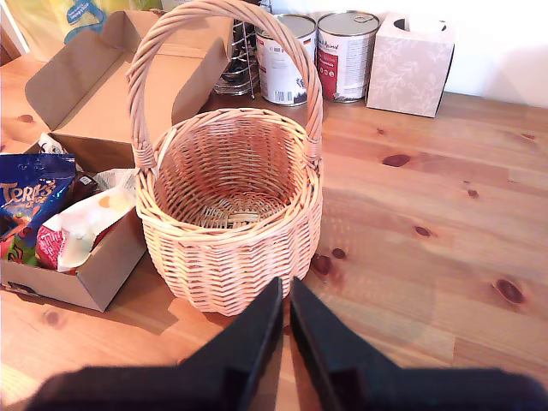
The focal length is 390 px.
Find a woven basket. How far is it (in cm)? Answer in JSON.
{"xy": [232, 241], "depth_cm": 31.0}
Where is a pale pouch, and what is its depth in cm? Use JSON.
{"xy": [86, 224], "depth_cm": 37.6}
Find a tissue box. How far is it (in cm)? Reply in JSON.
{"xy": [411, 64], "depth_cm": 57.3}
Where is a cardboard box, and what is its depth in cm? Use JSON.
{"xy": [95, 274], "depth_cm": 37.6}
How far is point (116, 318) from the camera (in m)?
0.401
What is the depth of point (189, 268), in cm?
33.4
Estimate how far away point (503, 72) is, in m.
0.615
